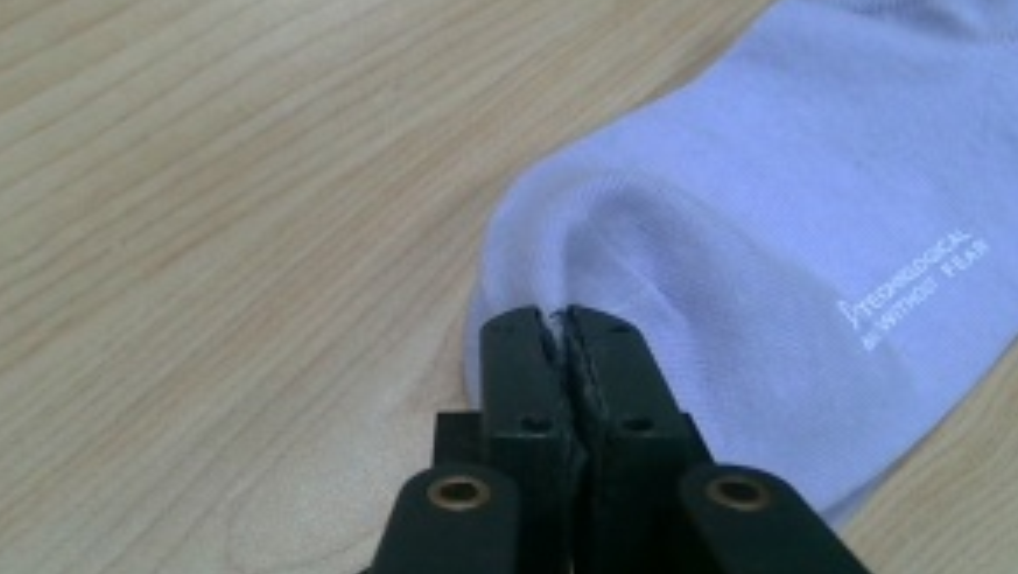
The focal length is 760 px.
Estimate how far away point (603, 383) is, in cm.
8.2
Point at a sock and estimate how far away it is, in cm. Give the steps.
Position in the image: (834, 215)
Edges: (745, 37), (979, 377)
Apparent size = sqrt((979 - 745)^2 + (377 - 37)^2) = 413 px
Real size ≈ 8.9 cm
Depth = focal length * real size / apparent size = 760 * 8.9 / 413 = 16.4 cm
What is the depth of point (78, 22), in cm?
17.5
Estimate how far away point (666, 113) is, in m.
0.17
